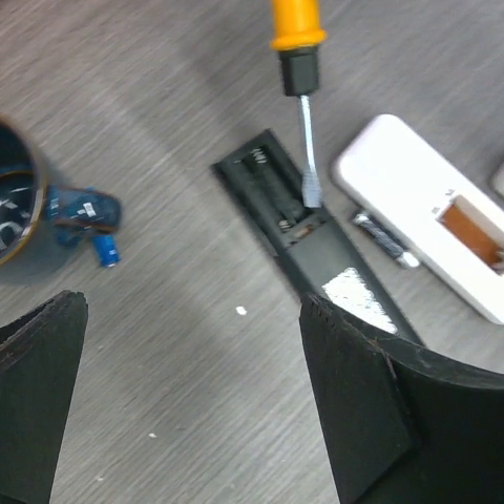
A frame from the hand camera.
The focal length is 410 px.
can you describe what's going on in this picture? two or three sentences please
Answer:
a black remote with its battery compartment open lies on a greyish wood-look surface, with the tip of a yellow-handled screwdriver over it. a white device and a loose battery are to the right, and a dark blue mug sits on the left with a small blue item by its handle. two black gripper fingers show at the bottom.
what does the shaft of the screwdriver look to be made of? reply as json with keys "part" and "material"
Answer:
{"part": "screwdriver shaft", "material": "metal"}
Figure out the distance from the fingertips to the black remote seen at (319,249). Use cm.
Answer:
~9.6 cm
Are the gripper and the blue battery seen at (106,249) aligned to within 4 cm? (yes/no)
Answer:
no
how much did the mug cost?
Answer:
can't tell from a photo
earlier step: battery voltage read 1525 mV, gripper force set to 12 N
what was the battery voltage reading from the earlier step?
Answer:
1525 mV
